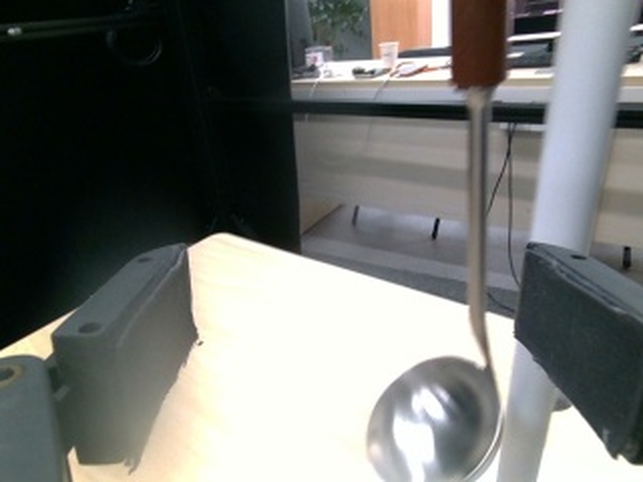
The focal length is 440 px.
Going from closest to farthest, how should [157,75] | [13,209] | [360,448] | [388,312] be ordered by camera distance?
[360,448] < [388,312] < [13,209] < [157,75]

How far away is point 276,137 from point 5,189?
0.81m

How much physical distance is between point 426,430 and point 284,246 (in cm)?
145.3

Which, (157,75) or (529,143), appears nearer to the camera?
(529,143)

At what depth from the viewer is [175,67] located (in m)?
1.53

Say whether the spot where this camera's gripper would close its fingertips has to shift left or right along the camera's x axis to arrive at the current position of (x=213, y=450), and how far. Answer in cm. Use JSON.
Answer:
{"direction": "left", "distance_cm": 10.0}

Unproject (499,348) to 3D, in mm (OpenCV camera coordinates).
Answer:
(182, 110, 450)

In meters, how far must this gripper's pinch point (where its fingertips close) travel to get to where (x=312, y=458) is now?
0.30

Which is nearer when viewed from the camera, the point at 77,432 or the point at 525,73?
the point at 77,432

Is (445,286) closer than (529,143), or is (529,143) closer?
(529,143)

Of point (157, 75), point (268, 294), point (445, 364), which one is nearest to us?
point (445, 364)

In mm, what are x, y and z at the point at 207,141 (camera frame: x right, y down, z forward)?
(-412, -361, 1575)

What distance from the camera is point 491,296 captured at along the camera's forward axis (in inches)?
61.92

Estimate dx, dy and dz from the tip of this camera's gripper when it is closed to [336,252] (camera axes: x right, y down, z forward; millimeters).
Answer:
(62, 45, 1928)

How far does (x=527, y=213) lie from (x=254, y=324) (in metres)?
1.23

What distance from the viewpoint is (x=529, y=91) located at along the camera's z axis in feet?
4.05

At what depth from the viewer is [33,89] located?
123.4cm

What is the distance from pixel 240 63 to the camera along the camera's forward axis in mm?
1454

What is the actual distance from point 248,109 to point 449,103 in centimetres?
68.6

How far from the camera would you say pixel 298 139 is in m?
1.91

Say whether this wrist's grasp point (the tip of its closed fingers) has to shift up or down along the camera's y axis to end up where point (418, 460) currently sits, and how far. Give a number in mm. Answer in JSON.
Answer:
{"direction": "down", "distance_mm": 95}

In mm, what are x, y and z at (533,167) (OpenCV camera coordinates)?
(675, -234, 1398)

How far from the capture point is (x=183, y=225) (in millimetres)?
1783

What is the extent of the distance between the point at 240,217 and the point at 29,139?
737mm

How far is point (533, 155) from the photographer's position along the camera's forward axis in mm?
1383

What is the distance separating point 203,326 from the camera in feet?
1.76

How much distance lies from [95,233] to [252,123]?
656mm
